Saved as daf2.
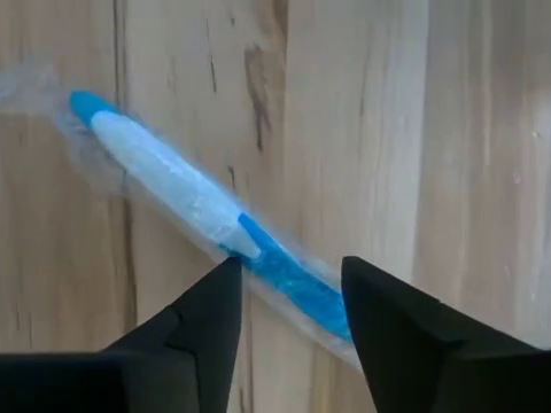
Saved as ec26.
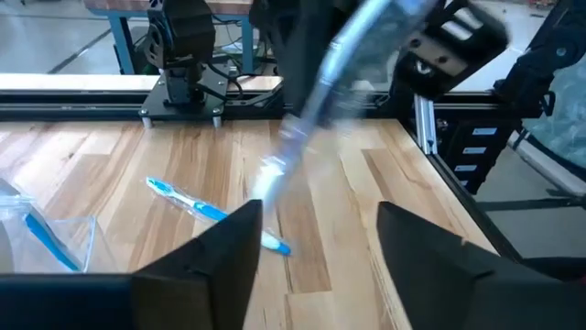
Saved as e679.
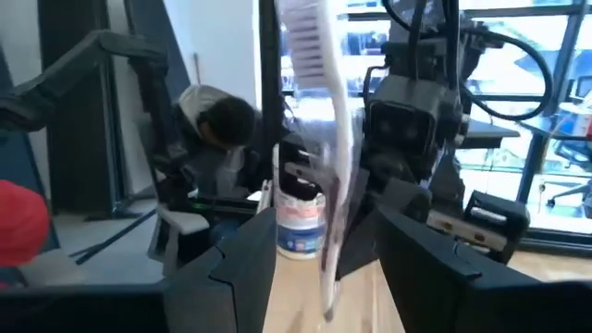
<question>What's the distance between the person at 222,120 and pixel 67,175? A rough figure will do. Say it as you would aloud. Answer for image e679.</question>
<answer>two hundred ten centimetres</answer>
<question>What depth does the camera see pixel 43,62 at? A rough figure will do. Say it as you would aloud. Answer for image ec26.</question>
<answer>two hundred seventy-one centimetres</answer>
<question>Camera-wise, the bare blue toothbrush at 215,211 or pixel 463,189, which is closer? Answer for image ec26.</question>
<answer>the bare blue toothbrush at 215,211</answer>
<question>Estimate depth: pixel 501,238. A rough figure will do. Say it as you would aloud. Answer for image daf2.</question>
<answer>twelve centimetres</answer>
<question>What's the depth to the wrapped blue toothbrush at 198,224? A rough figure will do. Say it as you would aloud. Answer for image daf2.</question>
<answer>eleven centimetres</answer>
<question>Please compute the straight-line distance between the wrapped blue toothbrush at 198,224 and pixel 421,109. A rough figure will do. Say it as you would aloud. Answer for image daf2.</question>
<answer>eight centimetres</answer>
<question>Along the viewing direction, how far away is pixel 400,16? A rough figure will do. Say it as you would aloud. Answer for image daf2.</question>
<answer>eleven centimetres</answer>
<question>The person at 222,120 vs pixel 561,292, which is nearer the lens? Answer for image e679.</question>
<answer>pixel 561,292</answer>
